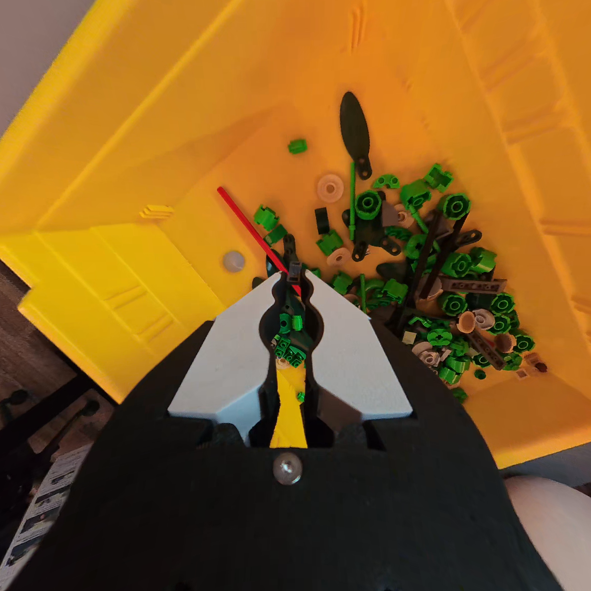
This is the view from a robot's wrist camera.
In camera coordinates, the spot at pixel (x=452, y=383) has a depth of 0.19 meters.
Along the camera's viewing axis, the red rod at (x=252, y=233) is 0.17 meters out.
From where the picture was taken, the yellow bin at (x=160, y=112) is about 0.10 meters away.
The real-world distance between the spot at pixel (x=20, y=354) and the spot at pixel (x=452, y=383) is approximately 1.76 meters.
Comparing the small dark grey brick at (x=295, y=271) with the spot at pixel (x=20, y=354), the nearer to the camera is the small dark grey brick at (x=295, y=271).
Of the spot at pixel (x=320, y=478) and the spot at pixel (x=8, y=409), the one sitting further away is the spot at pixel (x=8, y=409).
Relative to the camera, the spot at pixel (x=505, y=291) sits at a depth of 0.18 meters.
